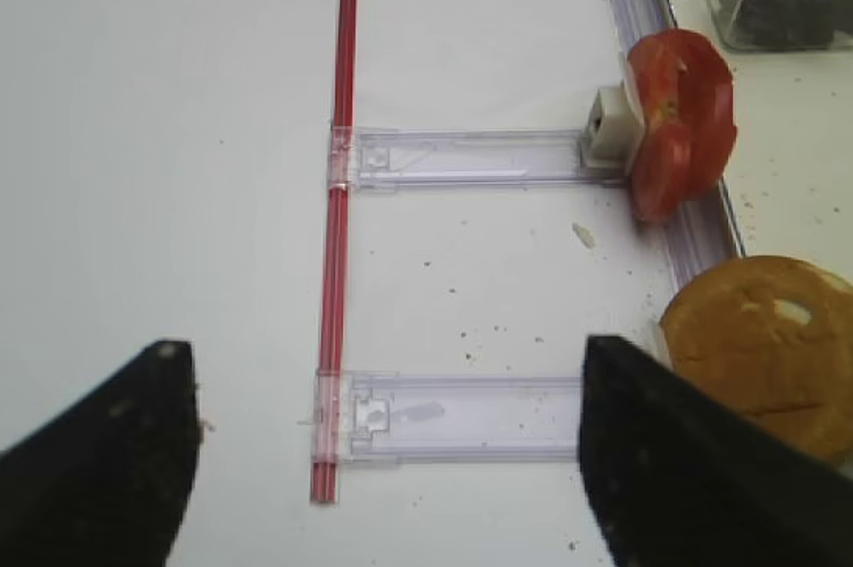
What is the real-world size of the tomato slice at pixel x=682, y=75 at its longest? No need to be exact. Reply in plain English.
Around 83mm, longest side.
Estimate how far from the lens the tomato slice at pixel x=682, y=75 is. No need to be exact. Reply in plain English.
358mm or so.
